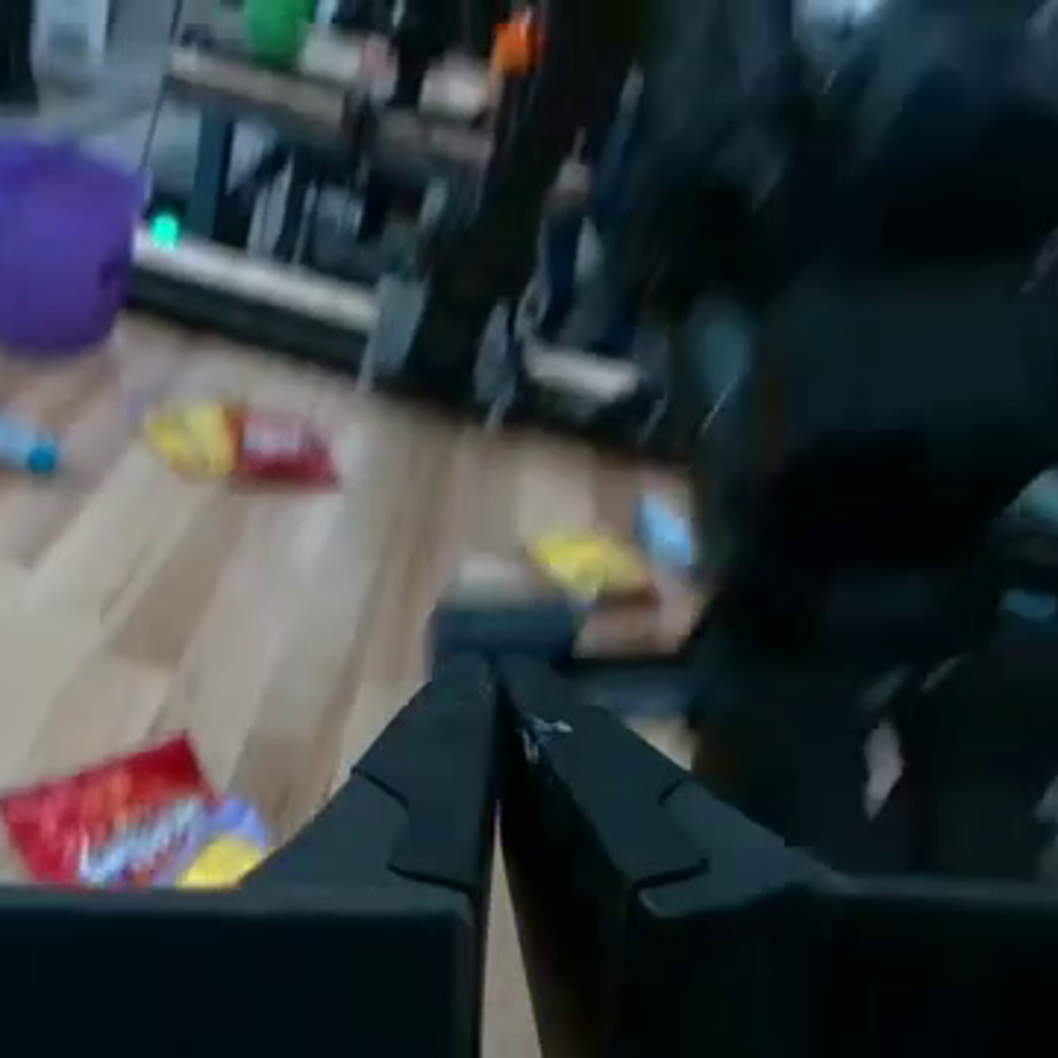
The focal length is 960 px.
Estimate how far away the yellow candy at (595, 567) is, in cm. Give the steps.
True size ≈ 7.2 cm
Endpoints: (539, 567), (645, 567)
Size in pixels = 645 - 539 = 106 px
Depth = focal length × true size / size in pixels = 960 × 7.2 / 106 = 65.2 cm
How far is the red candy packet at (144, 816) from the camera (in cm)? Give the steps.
True size ≈ 7.7 cm
Endpoints: (22, 856), (215, 794)
Size in pixels = √((215 - 22)² + (856 - 794)²) = 203 px
Depth = focal length × true size / size in pixels = 960 × 7.7 / 203 = 36.4 cm
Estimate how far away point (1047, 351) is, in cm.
16.4
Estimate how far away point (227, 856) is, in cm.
37.3
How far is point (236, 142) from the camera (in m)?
1.737
